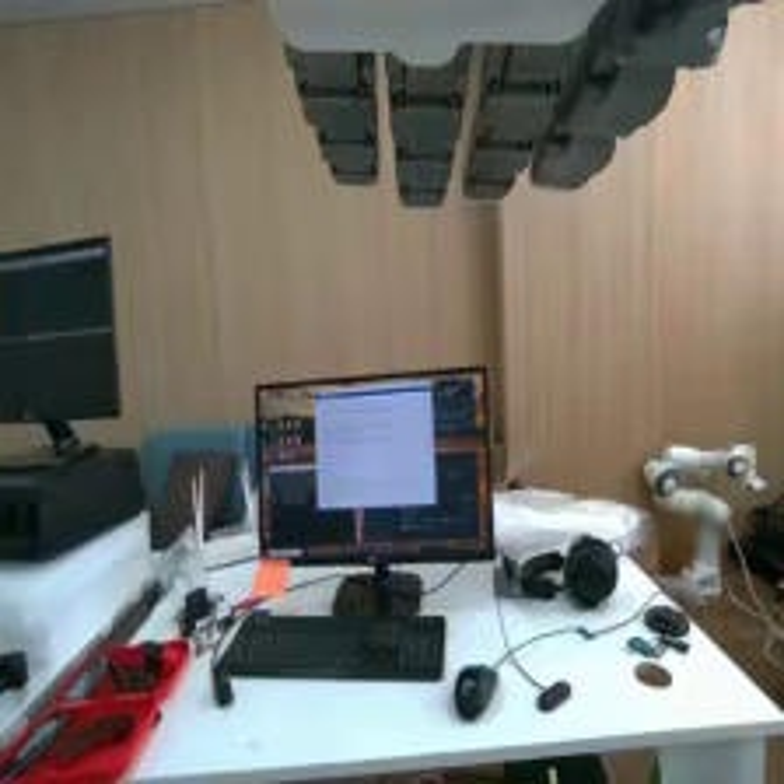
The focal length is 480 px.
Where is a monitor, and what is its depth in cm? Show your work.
Pixel: (376, 470)
Opposite edges: (259, 484), (486, 470)
Size in pixels = sqrt((486 - 259)^2 + (484 - 470)^2) = 227 px
Real size ≈ 52.4 cm
Distance from the camera = focal length * real size / size in pixels = 480 * 52.4 / 227 = 110.8 cm
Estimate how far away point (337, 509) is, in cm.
109.9
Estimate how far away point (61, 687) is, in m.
0.91
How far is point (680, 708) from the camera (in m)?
0.76
